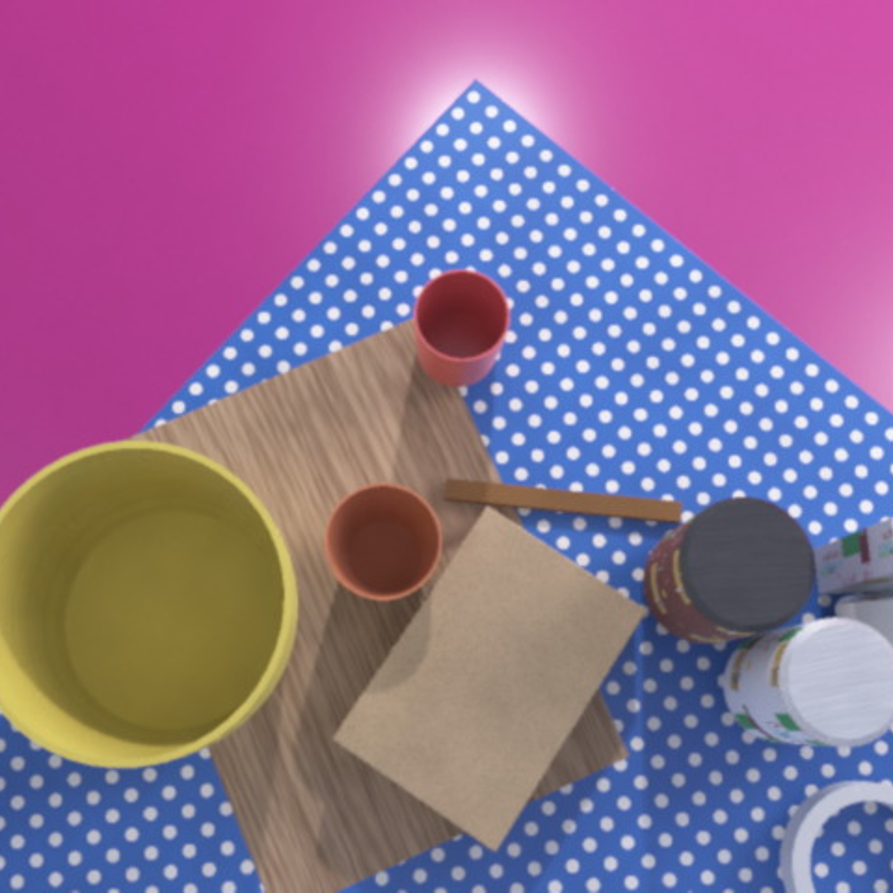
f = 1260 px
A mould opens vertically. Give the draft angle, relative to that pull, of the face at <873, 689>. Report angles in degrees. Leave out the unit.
90
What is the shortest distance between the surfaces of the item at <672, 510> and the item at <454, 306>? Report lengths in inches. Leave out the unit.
2.4
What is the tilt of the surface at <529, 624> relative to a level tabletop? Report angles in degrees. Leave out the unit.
0
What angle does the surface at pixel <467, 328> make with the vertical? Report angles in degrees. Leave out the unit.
89
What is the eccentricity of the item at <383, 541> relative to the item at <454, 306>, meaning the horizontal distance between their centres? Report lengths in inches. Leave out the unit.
5.6
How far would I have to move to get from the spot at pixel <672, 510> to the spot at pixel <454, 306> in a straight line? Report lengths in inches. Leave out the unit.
7.4
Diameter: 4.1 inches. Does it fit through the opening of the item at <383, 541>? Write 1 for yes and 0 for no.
0
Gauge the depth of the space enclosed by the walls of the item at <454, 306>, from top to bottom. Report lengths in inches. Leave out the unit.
2.7
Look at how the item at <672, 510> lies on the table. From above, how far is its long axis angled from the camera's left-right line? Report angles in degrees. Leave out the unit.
5
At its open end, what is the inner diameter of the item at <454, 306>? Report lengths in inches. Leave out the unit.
2.1
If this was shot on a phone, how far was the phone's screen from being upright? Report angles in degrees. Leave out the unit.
78
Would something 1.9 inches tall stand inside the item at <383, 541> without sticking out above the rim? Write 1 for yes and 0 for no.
1
